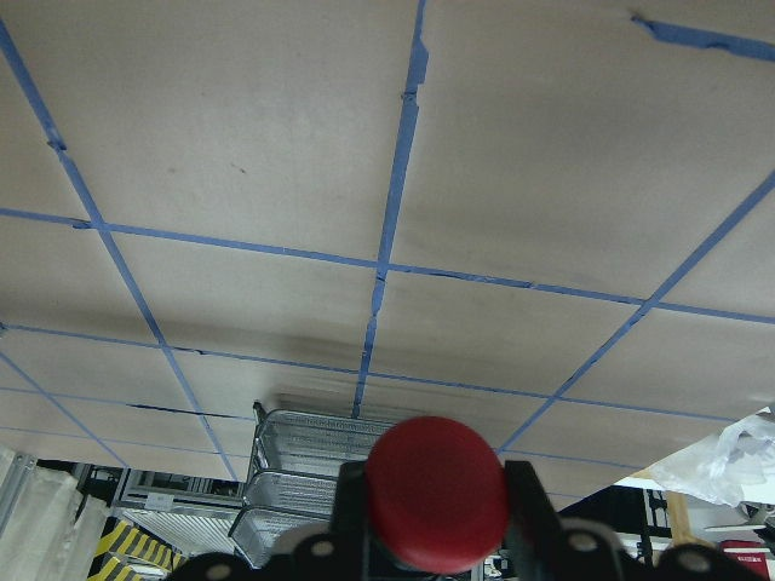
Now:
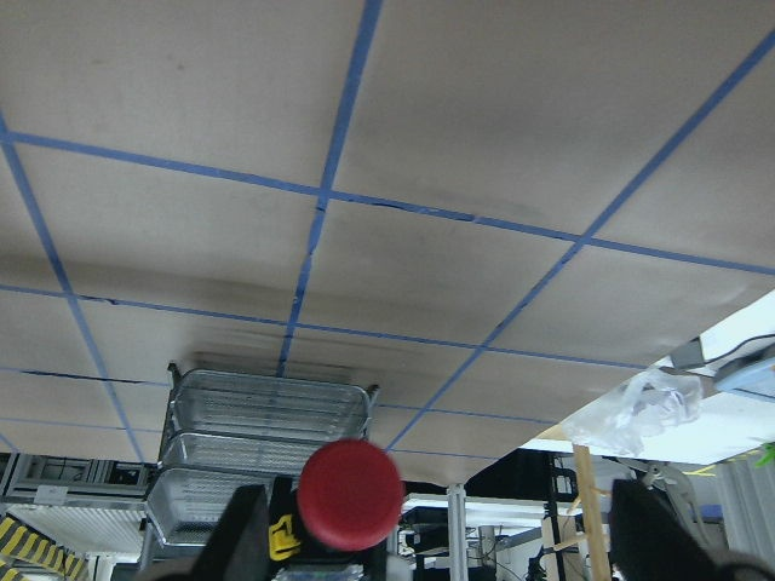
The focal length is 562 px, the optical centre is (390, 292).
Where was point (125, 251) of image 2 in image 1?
[208, 313]
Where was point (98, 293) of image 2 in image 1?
[188, 345]
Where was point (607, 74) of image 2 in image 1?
[656, 158]
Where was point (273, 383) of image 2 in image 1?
[349, 423]
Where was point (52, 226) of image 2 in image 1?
[146, 294]
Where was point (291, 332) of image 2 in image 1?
[363, 379]
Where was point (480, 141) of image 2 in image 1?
[530, 220]
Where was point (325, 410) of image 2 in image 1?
hidden
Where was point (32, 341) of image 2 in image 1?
[135, 382]
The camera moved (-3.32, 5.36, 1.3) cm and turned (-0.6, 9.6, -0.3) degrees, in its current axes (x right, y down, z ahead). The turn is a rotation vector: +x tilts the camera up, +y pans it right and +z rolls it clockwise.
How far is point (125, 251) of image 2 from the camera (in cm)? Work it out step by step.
Match in image 1: (208, 313)
Lens distortion: small
With the camera's turn undone = (208, 313) rotated by (0.6, -9.6, 0.3) degrees = (97, 307)
Shift in y = 307 − 251 = 56 px
Pixels from centre = 307 − 292 = 15 px
Depth = (focal length × move down − pixels from centre × move ahead) / shift = (562 × 5.36 − 15 × 1.3) / 56 = (3012.32 − 19.5) / 56 = 2992.82 / 56 = 53.4 cm
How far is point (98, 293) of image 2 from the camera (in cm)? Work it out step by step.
Match in image 1: (188, 345)
Lens distortion: small
With the camera's turn undone = (188, 345) rotated by (0.6, -9.6, 0.3) degrees = (74, 342)
Shift in y = 342 − 293 = 49 px
Pixels from centre = 342 − 292 = 50 px
Depth = (focal length × move down − pixels from centre × move ahead) / shift = (562 × 5.36 − 50 × 1.3) / 49 = (3012.32 − 65) / 49 = 2947.32 / 49 = 60.1 cm
